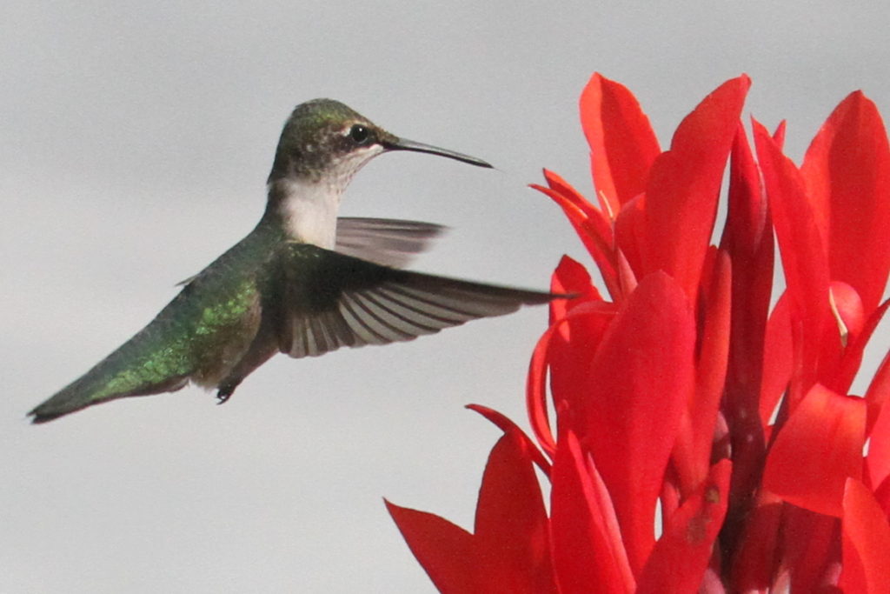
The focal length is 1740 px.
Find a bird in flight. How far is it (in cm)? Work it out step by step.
Position in the image: (296, 276)
Edge pixels: (34, 419), (488, 165)
Apparent size = √((488 − 34)² + (419 − 165)²) = 520 px
True size ≈ 8.4 cm
Distance = focal length × true size ÷ apparent size = 1740 × 8.4 ÷ 520 = 28.1 cm
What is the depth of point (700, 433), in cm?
18.0
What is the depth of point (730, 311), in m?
0.183
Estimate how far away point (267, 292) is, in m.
0.274
